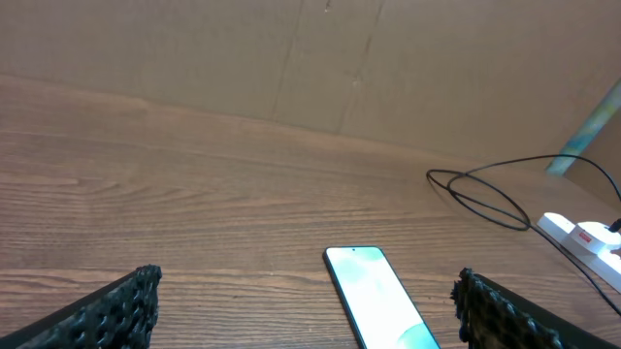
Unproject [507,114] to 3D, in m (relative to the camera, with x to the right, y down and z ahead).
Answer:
(0.481, -0.148, 0.765)

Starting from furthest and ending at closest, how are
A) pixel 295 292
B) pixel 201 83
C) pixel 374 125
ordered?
1. pixel 374 125
2. pixel 201 83
3. pixel 295 292

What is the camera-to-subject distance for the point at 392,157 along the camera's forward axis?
2.157ft

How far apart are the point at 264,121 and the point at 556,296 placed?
53.8cm

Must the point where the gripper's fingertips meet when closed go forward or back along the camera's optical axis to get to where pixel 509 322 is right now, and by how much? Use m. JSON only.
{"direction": "back", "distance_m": 0.022}

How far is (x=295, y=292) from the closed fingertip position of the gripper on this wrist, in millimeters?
219

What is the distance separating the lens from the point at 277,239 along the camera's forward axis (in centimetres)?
35.3

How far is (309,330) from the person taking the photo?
27.1 centimetres

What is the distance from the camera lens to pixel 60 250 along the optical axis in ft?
0.87

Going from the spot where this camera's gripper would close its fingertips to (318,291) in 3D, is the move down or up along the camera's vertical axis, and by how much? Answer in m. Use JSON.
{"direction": "down", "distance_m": 0.080}

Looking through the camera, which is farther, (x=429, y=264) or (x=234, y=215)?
(x=429, y=264)

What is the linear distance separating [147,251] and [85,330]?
0.25 m

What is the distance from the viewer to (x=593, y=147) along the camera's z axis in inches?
34.87

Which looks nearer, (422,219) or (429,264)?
(429,264)

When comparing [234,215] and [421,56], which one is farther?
[421,56]

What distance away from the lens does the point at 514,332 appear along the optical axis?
0.07 metres

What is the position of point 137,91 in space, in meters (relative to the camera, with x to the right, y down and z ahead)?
(-0.302, -0.146, 0.545)

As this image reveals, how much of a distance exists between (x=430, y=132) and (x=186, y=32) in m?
0.55

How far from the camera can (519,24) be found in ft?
2.12

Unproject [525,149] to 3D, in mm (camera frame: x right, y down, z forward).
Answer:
(580, -69, 846)

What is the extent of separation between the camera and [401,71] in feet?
2.11

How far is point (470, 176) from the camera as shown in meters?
0.70

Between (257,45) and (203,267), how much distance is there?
1.336 ft

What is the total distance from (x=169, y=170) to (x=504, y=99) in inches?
29.10

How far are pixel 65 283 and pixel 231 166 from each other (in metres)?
0.24

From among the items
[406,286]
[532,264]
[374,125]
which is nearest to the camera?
[406,286]

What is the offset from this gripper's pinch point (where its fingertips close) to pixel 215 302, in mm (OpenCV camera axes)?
(-80, 75, 171)
